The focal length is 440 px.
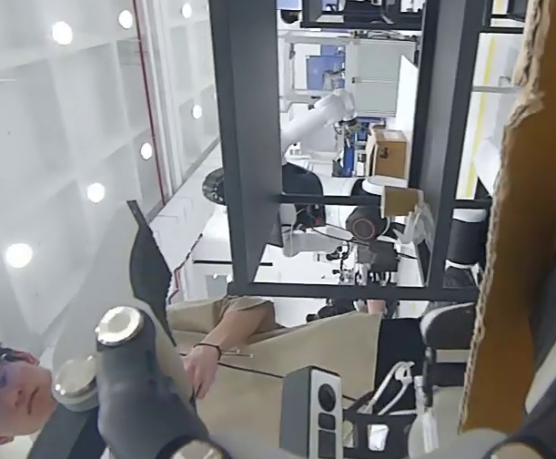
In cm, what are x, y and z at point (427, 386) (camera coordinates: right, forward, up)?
(9.9, 30.1, -10.7)

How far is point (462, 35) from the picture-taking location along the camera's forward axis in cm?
51.4

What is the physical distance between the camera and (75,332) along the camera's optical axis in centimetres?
9.7

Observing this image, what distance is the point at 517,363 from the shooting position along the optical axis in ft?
0.443

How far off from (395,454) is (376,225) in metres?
1.140

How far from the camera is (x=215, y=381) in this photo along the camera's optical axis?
93.5cm

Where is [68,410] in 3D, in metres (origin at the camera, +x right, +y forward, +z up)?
(-0.036, 0.092, -0.031)

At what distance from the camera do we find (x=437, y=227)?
0.704m

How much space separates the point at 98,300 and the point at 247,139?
61.1 cm

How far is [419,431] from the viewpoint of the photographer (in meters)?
0.303

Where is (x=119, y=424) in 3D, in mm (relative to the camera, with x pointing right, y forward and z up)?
(-23, 77, -28)

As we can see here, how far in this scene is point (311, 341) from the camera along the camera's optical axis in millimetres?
935

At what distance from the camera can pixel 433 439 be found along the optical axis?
11.26 inches

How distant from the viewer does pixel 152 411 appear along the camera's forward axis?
0.077 meters
